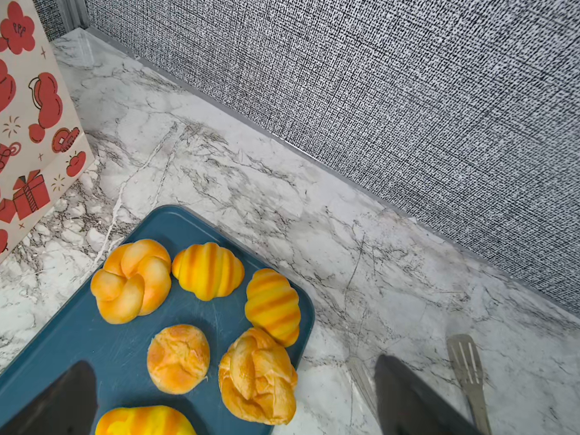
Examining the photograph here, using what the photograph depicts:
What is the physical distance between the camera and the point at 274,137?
569mm

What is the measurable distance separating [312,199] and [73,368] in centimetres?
45.3

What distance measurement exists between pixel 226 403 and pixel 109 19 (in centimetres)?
72.9

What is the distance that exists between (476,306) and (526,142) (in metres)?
0.228

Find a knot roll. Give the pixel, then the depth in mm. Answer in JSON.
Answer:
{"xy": [131, 281], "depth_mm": 314}

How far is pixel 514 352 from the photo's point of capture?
1.589 feet

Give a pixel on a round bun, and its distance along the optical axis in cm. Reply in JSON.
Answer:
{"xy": [177, 359], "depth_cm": 28.9}

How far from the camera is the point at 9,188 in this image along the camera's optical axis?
28.1cm

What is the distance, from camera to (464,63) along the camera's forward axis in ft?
1.374

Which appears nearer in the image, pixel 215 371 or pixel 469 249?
pixel 215 371

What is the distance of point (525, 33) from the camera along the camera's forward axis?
0.381 metres

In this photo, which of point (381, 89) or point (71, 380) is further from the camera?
point (381, 89)

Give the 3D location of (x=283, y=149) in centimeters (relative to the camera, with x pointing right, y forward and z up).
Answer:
(-1.8, 55.4, 12.1)

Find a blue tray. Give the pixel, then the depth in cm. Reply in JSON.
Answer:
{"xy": [109, 349], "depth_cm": 30.0}

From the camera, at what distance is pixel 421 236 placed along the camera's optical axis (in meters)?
0.544

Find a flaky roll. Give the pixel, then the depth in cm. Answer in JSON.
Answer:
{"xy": [257, 377], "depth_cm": 30.6}

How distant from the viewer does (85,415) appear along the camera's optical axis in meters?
0.080

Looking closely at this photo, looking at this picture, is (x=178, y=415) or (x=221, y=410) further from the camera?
(x=221, y=410)

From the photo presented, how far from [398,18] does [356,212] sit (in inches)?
10.40

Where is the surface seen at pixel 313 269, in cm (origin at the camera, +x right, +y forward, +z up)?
(3.0, 44.7, -7.3)

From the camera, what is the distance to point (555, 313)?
1.783 ft
